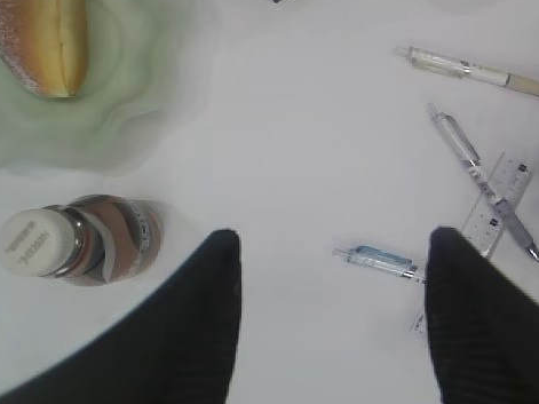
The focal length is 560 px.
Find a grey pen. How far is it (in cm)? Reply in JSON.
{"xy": [445, 123], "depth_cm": 45.2}
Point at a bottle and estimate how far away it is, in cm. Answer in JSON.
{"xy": [100, 239], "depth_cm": 31.6}
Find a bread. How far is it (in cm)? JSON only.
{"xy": [37, 1], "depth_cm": 40.0}
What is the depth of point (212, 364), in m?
0.096
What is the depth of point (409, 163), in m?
0.452
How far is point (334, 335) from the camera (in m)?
0.424
